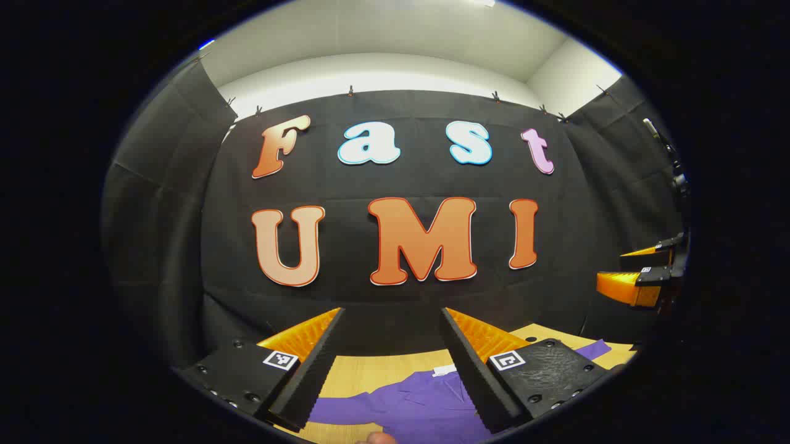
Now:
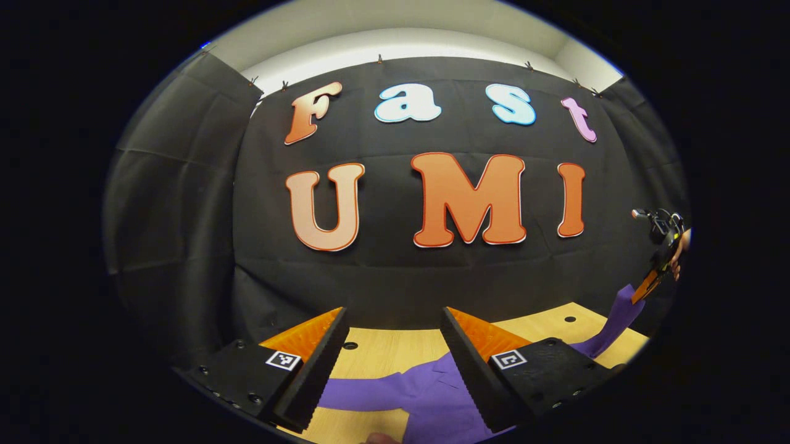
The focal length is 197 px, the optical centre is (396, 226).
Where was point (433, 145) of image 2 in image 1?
[390, 189]
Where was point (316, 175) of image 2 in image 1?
[280, 214]
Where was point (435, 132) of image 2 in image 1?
[393, 175]
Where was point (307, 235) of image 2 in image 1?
[272, 270]
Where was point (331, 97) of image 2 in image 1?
[299, 132]
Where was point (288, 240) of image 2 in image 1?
[255, 273]
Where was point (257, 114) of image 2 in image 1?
[229, 140]
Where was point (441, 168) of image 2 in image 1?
[396, 213]
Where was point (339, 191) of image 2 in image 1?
[301, 232]
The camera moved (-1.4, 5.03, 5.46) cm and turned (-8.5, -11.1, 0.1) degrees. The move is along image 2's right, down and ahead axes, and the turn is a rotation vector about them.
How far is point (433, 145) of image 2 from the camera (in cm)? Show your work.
Same point in image 1: (390, 189)
Lens distortion: too large to triangulate
Estimated depth ≈ 56.2 cm
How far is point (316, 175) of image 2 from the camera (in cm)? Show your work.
Same point in image 1: (280, 214)
Lens distortion: too large to triangulate
Estimated depth ≈ 63.3 cm
